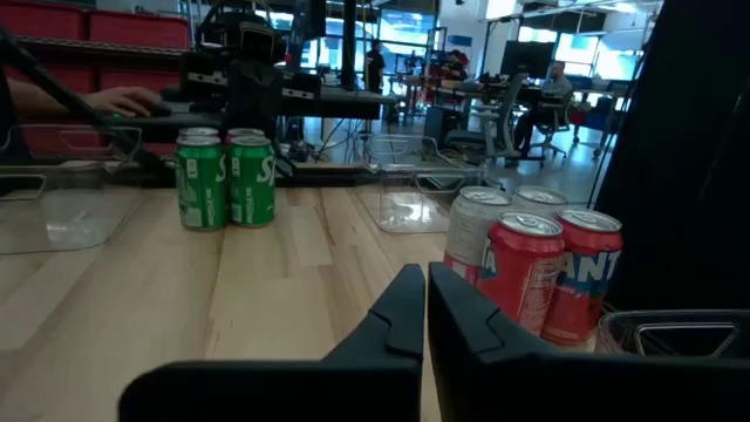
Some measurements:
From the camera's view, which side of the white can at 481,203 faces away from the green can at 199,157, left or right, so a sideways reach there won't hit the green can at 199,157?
right
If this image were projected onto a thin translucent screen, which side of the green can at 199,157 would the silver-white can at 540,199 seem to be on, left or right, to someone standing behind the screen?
left
